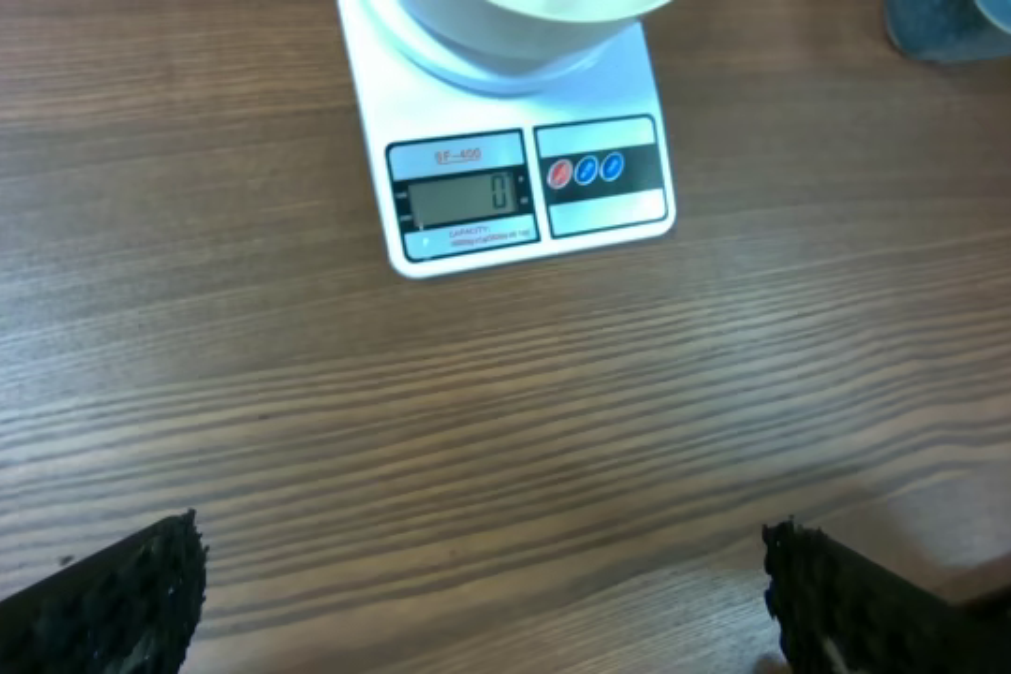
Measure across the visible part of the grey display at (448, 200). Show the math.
Actual size ≈ 4.9 cm
Endpoints: (413, 206), (513, 191)
Size in the image = √((513 − 413)² + (206 − 191)²) = 101 px
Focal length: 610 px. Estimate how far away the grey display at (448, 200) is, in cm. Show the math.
Distance = focal length × actual size / size in the image = 610 × 4.9 / 101 = 29.6 cm
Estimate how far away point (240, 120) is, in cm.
28.1
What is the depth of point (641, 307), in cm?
32.9
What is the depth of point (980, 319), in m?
0.393
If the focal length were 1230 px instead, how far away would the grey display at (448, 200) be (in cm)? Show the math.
Distance = focal length × actual size / size in the image = 1230 × 4.9 / 101 = 59.7 cm
